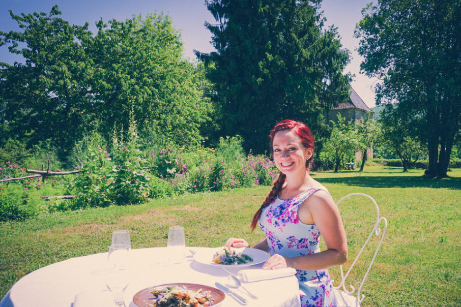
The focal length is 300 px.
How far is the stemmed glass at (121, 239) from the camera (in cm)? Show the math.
Opposite edges: (111, 239), (130, 239)
Actual size parallel to the image plane ≈ 10.4 cm
Size in the image = 130 - 111 = 19 px
Distance from the camera = focal length * actual size / size in the image = 300 * 10.4 / 19 = 164.2 cm
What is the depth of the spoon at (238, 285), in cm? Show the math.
Opposite edges: (226, 283), (257, 297)
Actual size parallel to the image plane ≈ 16.9 cm
Size in the image = sqrt((257 - 226)^2 + (297 - 283)^2) = 34 px
Distance from the camera = focal length * actual size / size in the image = 300 * 16.9 / 34 = 149.1 cm
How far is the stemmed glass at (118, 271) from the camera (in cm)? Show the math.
Opposite edges: (119, 244), (116, 293)
Actual size parallel to the image plane ≈ 27.2 cm
Size in the image = sqrt((119 - 116)^2 + (293 - 244)^2) = 49 px
Distance from the camera = focal length * actual size / size in the image = 300 * 27.2 / 49 = 166.5 cm
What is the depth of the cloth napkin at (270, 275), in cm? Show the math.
Opposite edges: (237, 277), (295, 269)
Actual size parallel to the image plane ≈ 30.9 cm
Size in the image = sqrt((295 - 237)^2 + (277 - 269)^2) = 59 px
Distance from the camera = focal length * actual size / size in the image = 300 * 30.9 / 59 = 157.1 cm
